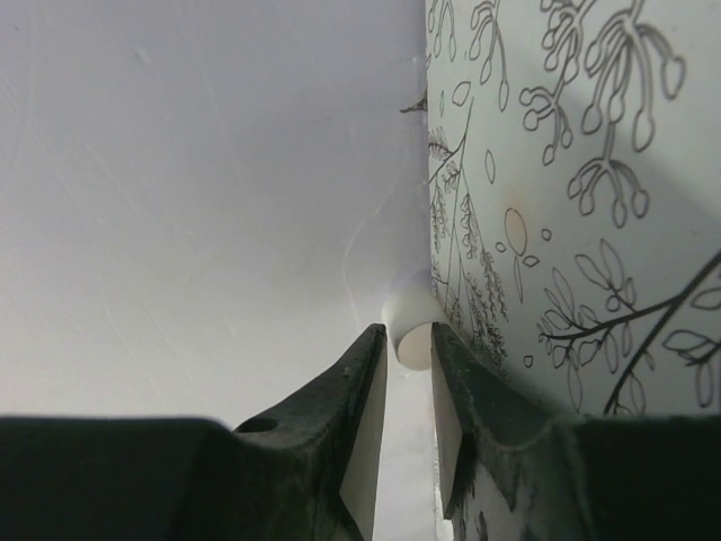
camera-nearest of pixel (32,43) and pixel (243,372):
pixel (32,43)
pixel (81,336) camera depth:
15 centimeters
estimated depth of pixel (697,176):
4 centimeters
pixel (87,156) range from camera:
11 centimeters
